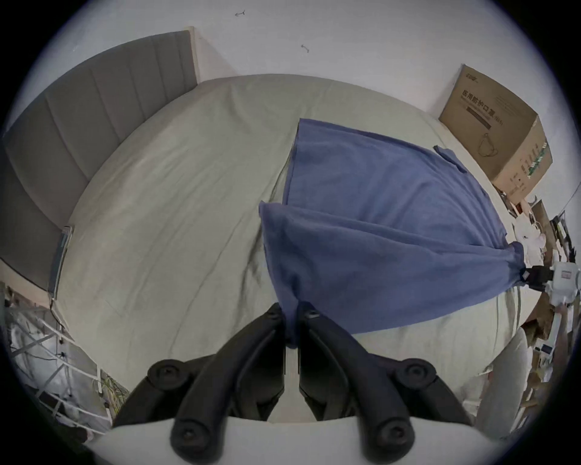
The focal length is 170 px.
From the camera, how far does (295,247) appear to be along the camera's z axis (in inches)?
6.53

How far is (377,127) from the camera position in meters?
0.357

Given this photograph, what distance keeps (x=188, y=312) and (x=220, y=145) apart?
26.8 centimetres

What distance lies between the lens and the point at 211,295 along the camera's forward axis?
150 millimetres

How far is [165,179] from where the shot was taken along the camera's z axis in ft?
0.730

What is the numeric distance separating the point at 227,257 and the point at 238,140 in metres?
0.222

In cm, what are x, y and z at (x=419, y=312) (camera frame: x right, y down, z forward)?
(14.4, 8.9, 14.4)

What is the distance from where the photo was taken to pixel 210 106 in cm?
37.6

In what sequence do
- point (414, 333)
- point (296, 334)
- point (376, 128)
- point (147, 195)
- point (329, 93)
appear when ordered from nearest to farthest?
point (296, 334)
point (414, 333)
point (147, 195)
point (376, 128)
point (329, 93)

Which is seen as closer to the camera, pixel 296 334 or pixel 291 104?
pixel 296 334

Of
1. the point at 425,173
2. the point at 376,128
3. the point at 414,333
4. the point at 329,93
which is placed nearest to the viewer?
the point at 414,333

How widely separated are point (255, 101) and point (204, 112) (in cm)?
14.6

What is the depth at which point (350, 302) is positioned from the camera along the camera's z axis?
147 millimetres

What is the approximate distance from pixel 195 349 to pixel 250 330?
105mm

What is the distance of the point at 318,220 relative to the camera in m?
0.183

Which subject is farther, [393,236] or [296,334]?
[393,236]

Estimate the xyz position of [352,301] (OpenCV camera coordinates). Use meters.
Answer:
(0.058, 0.064, 0.147)

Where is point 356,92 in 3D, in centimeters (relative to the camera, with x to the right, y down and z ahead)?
(28.1, -60.7, 54.3)

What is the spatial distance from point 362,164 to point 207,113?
1.326 feet

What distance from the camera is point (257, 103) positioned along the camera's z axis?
0.377 m

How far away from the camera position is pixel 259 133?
28.8 centimetres

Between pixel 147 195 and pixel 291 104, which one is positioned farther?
pixel 291 104

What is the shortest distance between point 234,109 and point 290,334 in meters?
0.484
